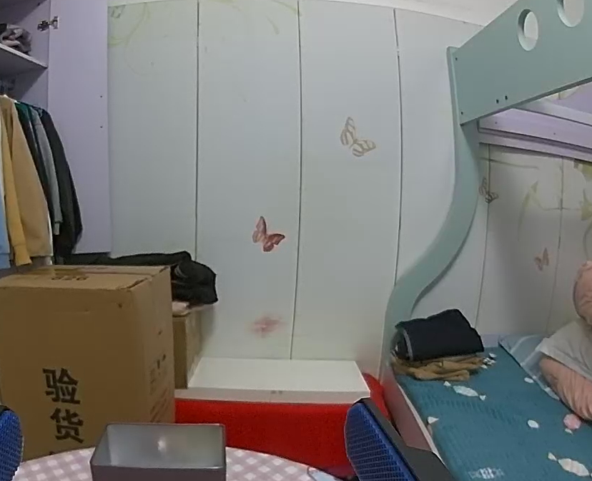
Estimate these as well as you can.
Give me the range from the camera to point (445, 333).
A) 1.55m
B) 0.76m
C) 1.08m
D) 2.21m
A) 1.55m
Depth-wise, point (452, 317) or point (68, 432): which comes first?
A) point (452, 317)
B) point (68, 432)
B) point (68, 432)
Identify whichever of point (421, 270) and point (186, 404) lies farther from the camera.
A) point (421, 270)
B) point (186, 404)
A) point (421, 270)
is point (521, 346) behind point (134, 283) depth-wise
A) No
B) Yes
B) Yes
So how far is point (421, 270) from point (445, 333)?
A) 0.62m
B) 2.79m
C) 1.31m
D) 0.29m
D) 0.29m
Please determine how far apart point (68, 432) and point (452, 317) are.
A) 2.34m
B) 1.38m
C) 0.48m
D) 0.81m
B) 1.38m
